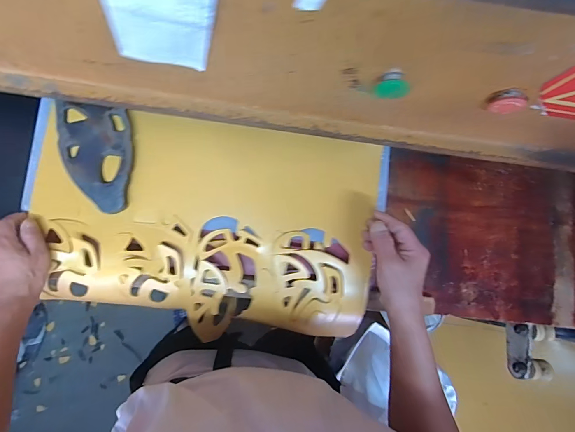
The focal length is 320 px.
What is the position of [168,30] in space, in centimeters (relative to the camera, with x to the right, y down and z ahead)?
(-12.5, -19.3, 33.7)

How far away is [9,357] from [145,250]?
0.203 m

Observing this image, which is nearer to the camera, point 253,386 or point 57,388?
point 253,386

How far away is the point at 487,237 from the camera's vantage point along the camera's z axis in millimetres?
631

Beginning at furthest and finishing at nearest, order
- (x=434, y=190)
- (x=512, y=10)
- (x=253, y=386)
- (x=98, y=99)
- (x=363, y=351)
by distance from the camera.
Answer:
(x=363, y=351) → (x=434, y=190) → (x=98, y=99) → (x=253, y=386) → (x=512, y=10)

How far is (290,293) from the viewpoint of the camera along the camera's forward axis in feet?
1.792

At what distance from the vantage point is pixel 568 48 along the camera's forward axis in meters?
0.309

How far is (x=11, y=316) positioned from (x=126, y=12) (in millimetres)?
394

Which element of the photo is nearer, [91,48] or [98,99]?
[91,48]

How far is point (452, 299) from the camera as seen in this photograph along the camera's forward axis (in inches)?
23.83

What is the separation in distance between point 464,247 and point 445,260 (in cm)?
4.7

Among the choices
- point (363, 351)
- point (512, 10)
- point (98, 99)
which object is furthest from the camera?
point (363, 351)

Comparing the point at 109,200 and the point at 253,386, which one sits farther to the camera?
the point at 109,200

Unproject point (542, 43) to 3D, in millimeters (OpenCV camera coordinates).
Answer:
(247, -167, 313)

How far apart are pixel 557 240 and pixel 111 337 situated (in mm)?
1562

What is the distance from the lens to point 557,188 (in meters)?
0.640

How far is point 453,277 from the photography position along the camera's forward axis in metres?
0.610

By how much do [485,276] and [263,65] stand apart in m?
0.543

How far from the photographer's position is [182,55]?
38.6cm

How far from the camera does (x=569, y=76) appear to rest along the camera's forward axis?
1.162 ft

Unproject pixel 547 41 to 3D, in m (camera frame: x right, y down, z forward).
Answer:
(0.248, -0.167, 0.309)

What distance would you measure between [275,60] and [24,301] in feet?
1.523

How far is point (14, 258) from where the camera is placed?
0.454 m
